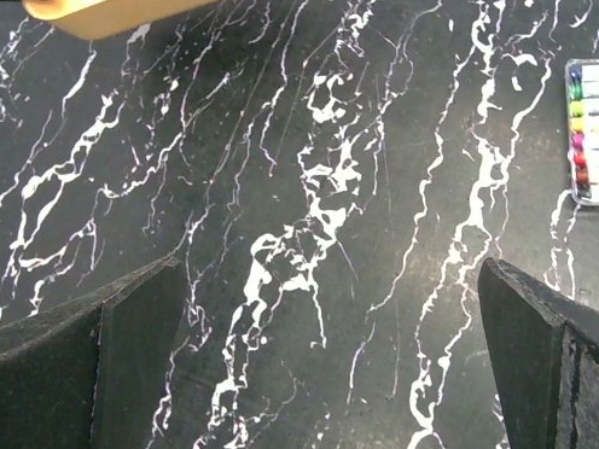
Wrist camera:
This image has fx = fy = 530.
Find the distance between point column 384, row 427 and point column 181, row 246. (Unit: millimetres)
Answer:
195 mm
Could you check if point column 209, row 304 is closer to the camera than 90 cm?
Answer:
Yes
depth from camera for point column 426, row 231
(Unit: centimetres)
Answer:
35.2 cm
